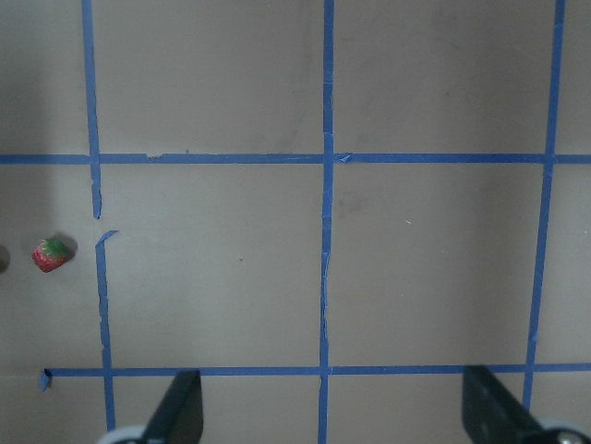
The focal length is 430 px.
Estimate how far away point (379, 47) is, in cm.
43.4
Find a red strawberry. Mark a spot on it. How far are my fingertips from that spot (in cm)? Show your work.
Where the fingertips would meet: at (329, 377), depth ≈ 16.0 cm
Red strawberry: at (50, 254), depth ≈ 43.5 cm
Forward = object depth − fingertip depth = 43.5 − 16.0 = 27.5 cm
Right of the fingertips ≈ -26.3 cm
Down from the fingertips ≈ -2.6 cm
Total distance = √(forward² + right² + down²) = √(27.5² + (-26.3)² + (-2.6)²) = 38.1 cm
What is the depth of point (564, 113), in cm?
44.8
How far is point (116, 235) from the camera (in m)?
0.461
